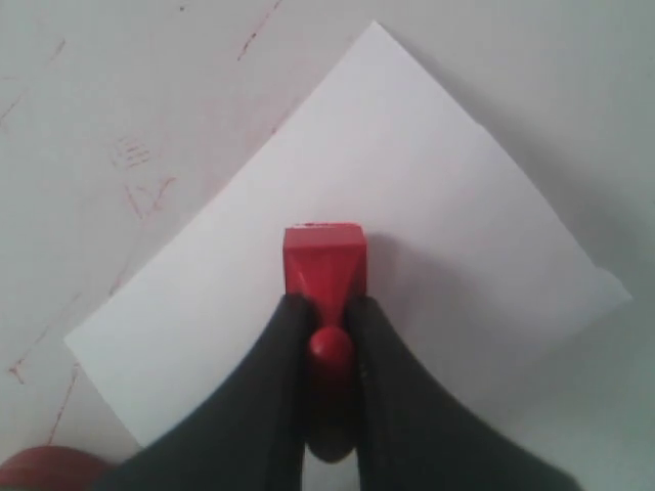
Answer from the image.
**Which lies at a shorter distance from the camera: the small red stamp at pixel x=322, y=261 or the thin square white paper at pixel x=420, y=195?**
The small red stamp is in front.

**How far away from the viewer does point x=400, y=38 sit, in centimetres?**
Close to 15.6 cm.

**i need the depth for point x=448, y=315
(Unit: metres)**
Around 0.168 m.

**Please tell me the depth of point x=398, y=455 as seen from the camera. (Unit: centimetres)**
Point x=398, y=455 sits about 6.2 cm away.

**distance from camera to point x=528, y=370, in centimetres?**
Roughly 17.2 cm from the viewpoint.

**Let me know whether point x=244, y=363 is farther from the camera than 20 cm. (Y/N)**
N

